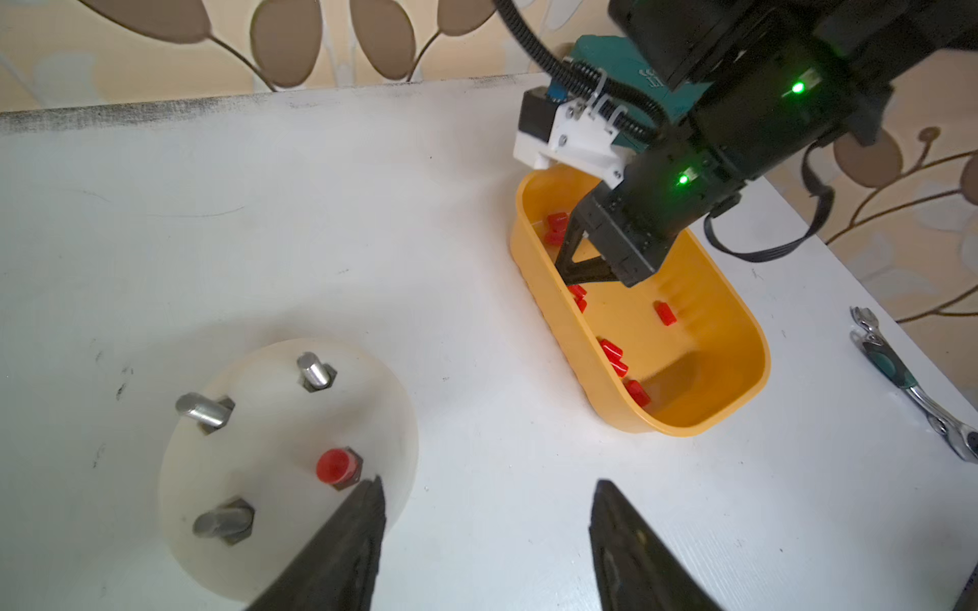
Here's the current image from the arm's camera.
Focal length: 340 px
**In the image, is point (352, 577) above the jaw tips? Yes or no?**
No

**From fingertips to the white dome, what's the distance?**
Approximately 9.8 centimeters

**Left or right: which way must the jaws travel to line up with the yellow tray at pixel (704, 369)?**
Right

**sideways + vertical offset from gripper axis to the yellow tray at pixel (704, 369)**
20.9 centimeters right; 11.3 centimeters down

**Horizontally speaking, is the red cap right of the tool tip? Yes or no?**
No

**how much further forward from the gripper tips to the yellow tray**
Approximately 20.4 centimeters

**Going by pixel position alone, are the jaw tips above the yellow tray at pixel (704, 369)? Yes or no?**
No

